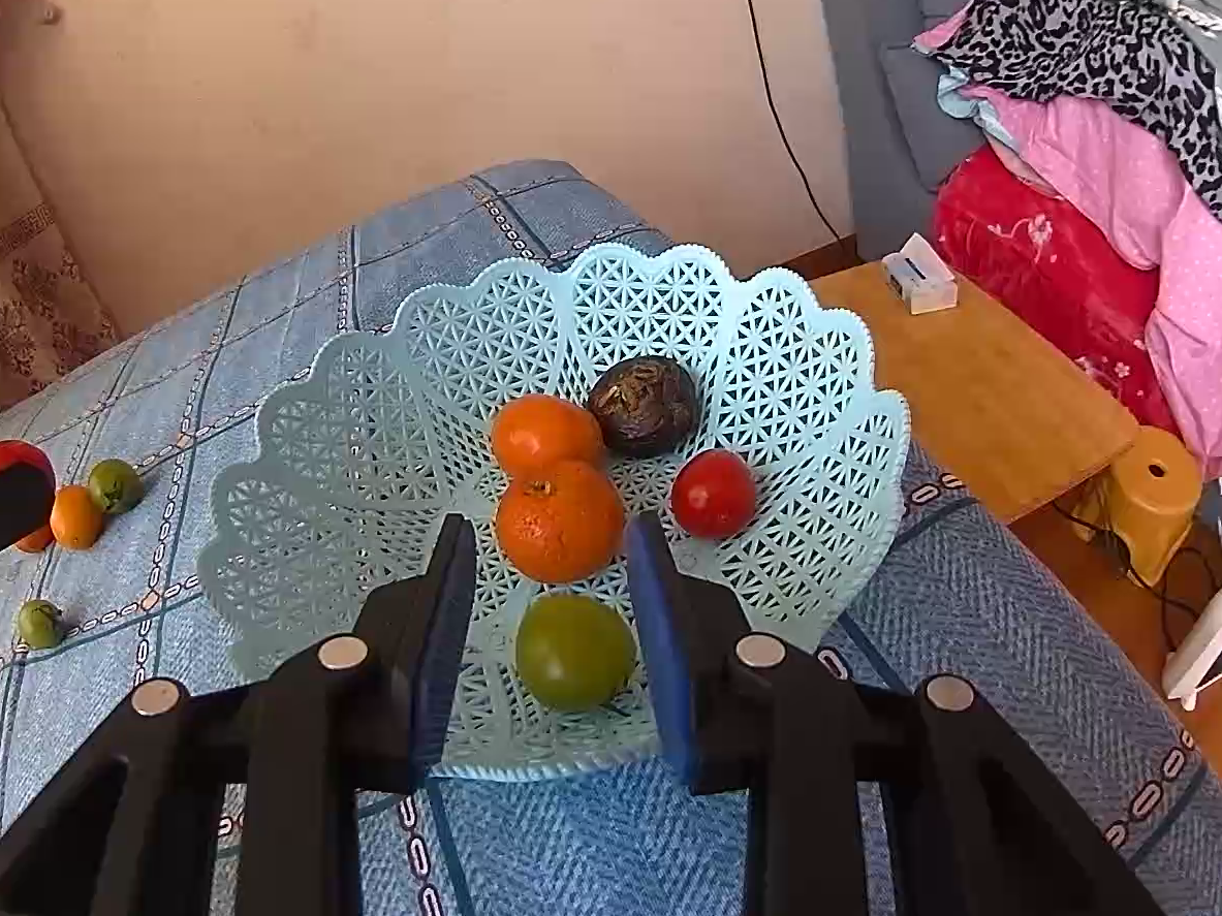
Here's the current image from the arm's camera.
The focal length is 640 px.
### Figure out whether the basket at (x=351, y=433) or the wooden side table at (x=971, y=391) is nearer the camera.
basket

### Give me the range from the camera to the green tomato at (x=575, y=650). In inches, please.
5.0

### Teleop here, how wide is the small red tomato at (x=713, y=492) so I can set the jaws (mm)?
27

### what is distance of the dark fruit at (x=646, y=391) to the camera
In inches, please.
8.8

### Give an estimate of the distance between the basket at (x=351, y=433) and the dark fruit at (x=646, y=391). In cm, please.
11.4

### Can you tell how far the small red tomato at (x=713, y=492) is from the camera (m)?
0.184

